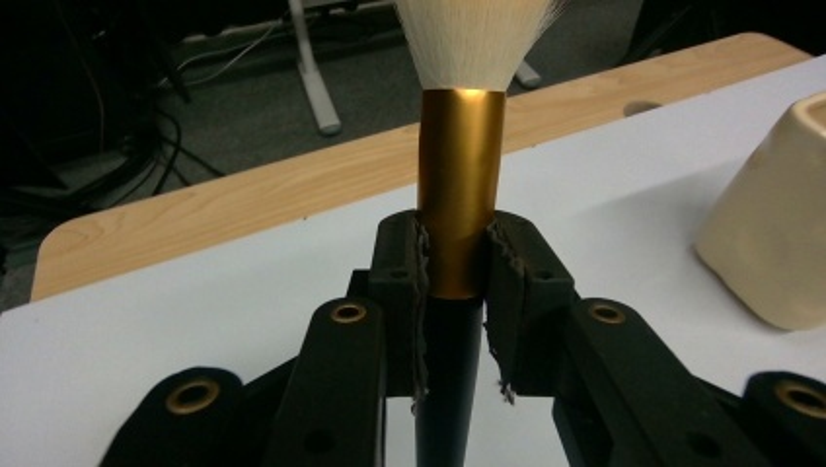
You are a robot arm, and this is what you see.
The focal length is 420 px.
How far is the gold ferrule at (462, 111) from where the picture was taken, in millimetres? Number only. 77
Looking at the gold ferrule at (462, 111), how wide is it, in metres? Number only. 0.016
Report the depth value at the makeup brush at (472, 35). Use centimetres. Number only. 7.4
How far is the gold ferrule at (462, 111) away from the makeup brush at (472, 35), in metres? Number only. 0.013
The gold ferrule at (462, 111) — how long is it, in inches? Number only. 1.6
